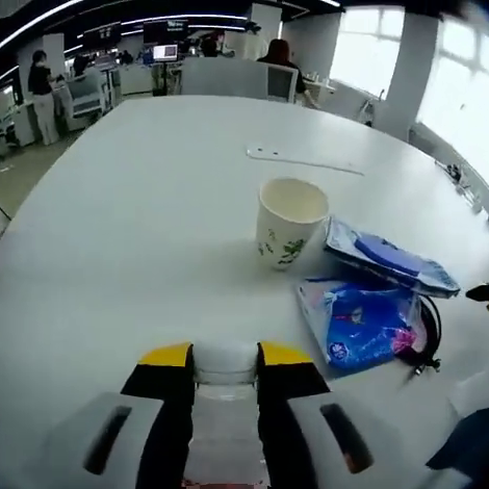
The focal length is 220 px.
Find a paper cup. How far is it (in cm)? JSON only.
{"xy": [290, 222], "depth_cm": 17.5}
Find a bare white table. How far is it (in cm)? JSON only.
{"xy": [125, 219], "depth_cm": 27.3}
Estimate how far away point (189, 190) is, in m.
0.32
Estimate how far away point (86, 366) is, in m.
0.15
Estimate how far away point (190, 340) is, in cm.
18.4
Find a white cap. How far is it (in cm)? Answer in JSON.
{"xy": [225, 366], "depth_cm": 9.2}
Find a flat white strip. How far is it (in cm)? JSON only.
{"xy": [302, 160], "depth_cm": 42.0}
